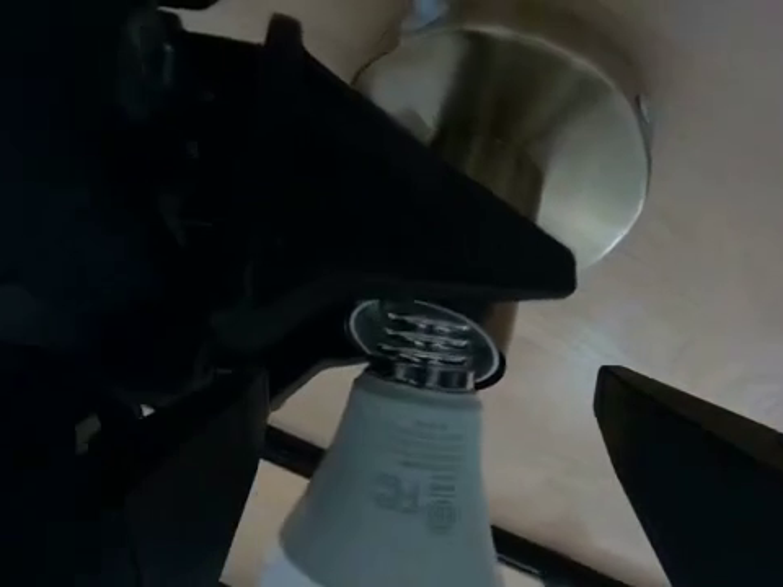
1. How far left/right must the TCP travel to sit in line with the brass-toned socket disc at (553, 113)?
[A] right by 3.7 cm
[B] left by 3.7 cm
[A] right by 3.7 cm
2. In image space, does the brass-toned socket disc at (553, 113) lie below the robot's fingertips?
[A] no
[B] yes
[A] no
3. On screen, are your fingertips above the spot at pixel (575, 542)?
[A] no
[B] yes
[B] yes
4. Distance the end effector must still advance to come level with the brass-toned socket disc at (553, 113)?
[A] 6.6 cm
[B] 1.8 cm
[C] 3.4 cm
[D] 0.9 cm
[A] 6.6 cm
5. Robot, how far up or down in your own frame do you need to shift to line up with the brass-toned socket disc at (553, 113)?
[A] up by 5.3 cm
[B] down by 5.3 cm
[A] up by 5.3 cm
